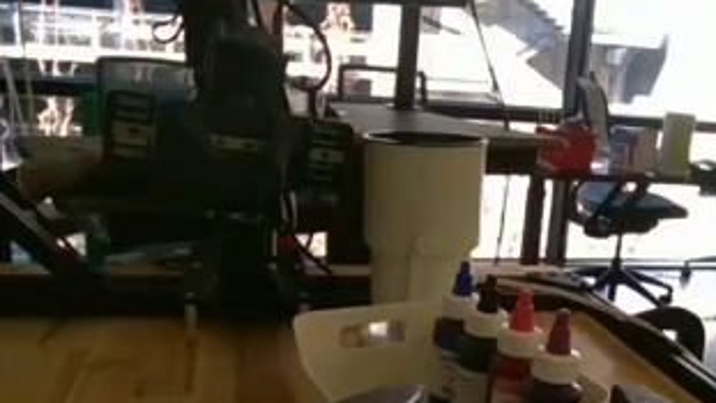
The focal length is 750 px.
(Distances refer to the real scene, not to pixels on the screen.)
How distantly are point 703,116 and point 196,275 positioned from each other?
143.45 inches

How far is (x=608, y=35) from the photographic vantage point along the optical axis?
3.697 metres

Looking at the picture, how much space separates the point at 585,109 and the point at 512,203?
51.1 cm

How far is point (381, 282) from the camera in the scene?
666 mm

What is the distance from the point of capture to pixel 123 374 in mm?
609

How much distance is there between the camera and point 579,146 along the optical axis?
6.809 ft

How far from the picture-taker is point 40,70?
10.903 ft

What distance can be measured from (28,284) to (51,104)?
279.6 cm

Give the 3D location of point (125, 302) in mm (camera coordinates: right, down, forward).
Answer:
(-222, 100, 747)

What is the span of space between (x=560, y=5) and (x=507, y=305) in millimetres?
3323

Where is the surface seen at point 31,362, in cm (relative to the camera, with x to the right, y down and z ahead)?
(-26.0, 13.1, 62.3)

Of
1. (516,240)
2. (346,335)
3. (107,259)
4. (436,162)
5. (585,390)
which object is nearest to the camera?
(585,390)

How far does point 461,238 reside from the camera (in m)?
0.644

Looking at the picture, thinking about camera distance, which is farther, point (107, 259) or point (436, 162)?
point (107, 259)

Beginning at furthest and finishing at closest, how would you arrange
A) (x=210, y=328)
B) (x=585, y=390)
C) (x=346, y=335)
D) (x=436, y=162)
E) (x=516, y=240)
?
(x=516, y=240)
(x=210, y=328)
(x=436, y=162)
(x=346, y=335)
(x=585, y=390)

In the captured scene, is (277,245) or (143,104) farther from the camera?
(277,245)

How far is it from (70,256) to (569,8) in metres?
3.248

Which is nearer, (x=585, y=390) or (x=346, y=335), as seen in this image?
(x=585, y=390)

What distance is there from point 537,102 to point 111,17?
74.89 inches

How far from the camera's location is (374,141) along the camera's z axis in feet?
2.094

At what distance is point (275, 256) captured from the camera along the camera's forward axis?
76.7 cm

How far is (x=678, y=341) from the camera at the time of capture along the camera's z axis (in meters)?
0.680

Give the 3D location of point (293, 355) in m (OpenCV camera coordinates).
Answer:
(-0.055, 0.136, 0.657)
